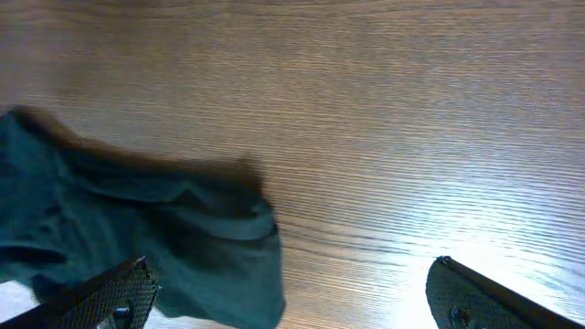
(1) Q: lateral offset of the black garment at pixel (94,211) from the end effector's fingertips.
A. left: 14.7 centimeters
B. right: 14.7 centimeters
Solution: A.
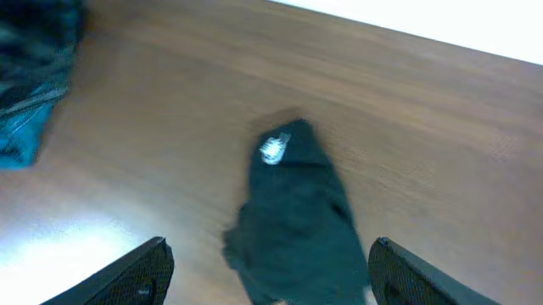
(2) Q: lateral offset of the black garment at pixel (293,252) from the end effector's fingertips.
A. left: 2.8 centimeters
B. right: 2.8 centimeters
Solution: B.
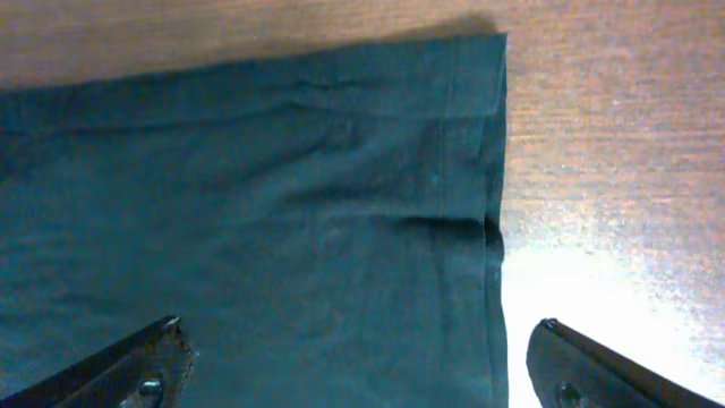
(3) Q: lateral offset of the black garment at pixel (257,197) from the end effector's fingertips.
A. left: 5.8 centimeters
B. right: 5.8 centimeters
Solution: A.
